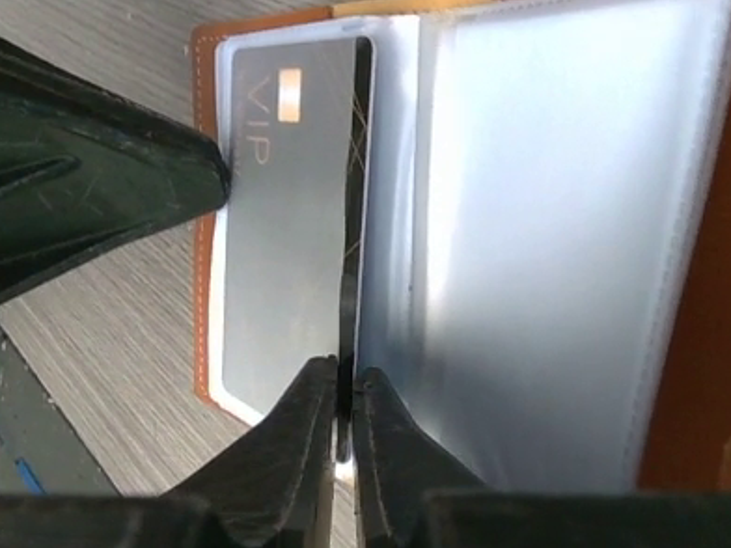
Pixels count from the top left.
how far forward along the approach axis is the grey credit card at 297,103 relative to the finger tips
A: 27.1cm B: 4.5cm C: 14.9cm D: 8.2cm
-> B
hand lined up w/ the grey credit card at 297,103 to within 2cm?
A: Yes B: No
-> B
